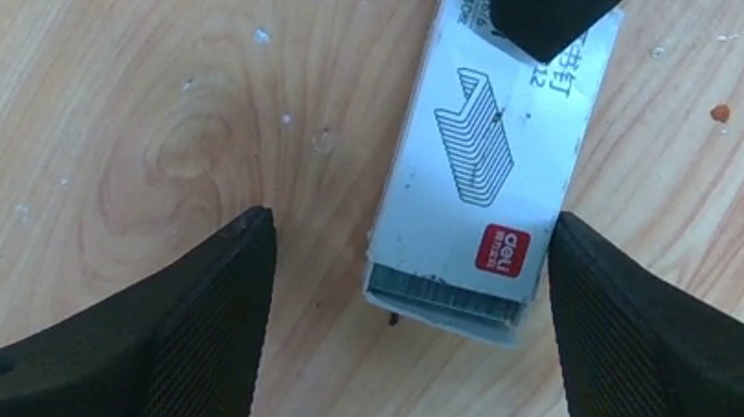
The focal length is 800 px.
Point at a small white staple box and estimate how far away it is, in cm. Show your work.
Position in the image: (498, 107)
Edges: (405, 130), (570, 181)
Apparent size = √((570 − 405)² + (181 − 130)²) = 173 px
Actual size ≈ 3.0 cm
Distance = focal length × actual size ÷ apparent size = 800 × 3.0 ÷ 173 = 13.9 cm
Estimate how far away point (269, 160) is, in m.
0.15
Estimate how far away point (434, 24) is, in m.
0.14
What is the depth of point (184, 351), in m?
0.09
